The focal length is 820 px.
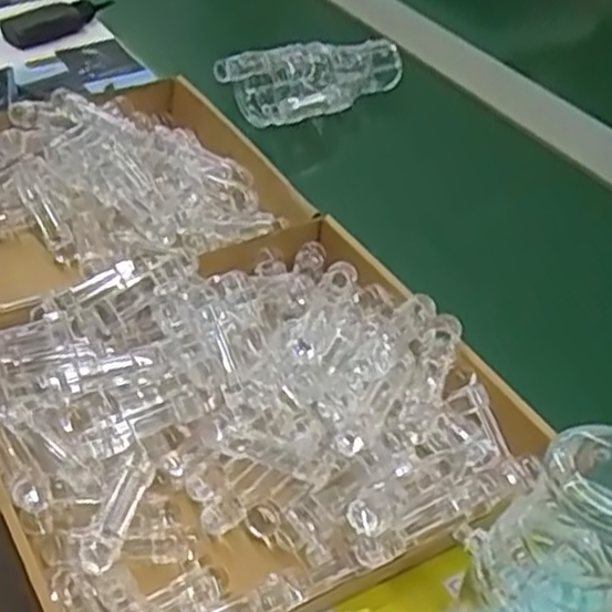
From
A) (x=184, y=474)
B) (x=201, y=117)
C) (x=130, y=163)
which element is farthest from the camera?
(x=201, y=117)

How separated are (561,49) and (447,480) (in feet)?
3.953

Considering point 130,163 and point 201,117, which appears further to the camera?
point 201,117

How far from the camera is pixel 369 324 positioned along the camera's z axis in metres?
0.561

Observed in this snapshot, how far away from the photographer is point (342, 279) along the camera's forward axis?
593 millimetres

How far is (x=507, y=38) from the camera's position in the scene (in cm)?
156.0

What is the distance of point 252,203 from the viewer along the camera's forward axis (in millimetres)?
706

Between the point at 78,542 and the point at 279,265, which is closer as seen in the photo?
the point at 78,542

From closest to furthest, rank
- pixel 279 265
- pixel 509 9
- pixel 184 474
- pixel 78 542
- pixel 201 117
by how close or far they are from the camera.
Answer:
pixel 78 542, pixel 184 474, pixel 279 265, pixel 201 117, pixel 509 9

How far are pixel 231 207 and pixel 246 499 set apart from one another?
0.288 m

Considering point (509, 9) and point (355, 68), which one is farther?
point (509, 9)

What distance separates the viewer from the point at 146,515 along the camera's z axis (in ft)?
1.579

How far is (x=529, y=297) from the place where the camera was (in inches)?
35.54

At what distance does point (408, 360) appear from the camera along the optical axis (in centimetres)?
54.4

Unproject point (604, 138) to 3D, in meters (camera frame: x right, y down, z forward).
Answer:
(0.358, -0.198, 1.078)

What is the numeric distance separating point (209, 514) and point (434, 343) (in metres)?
0.183

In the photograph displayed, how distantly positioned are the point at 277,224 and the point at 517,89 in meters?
0.574

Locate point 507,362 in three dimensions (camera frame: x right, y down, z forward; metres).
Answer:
(0.213, 0.062, 0.907)

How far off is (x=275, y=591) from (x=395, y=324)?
0.200 metres

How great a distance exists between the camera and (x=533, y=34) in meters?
1.522

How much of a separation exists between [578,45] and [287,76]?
761 mm

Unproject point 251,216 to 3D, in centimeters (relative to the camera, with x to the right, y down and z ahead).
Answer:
(-4.6, -7.3, 69.1)

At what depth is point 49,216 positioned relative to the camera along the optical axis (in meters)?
0.712
